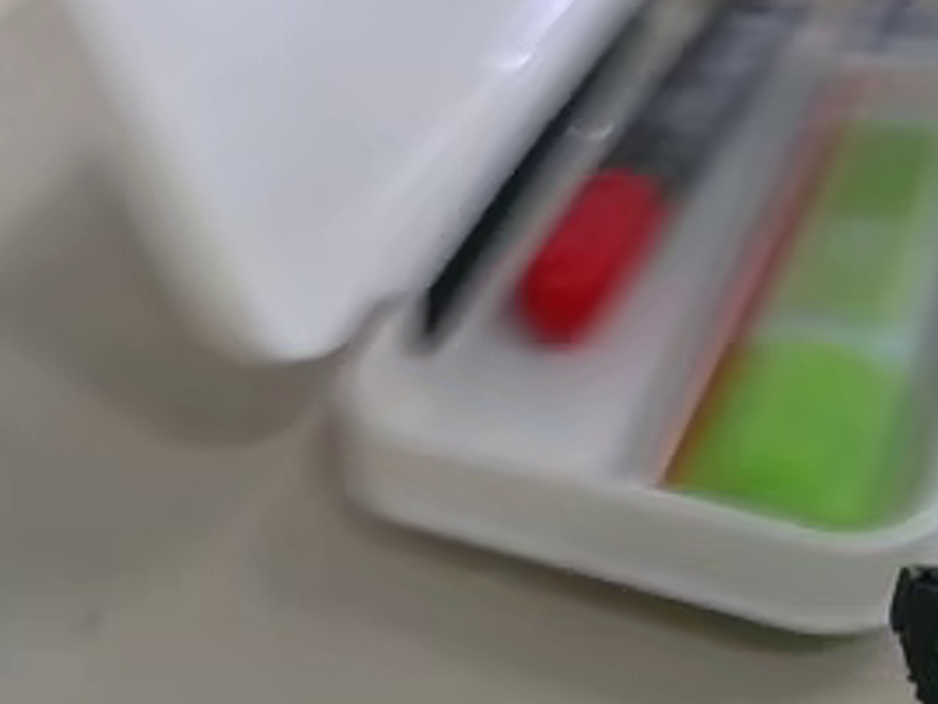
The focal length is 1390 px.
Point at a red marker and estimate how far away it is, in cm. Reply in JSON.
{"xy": [607, 232], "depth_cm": 20.9}
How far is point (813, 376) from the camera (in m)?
0.186
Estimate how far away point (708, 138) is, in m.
0.230
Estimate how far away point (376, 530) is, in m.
0.180
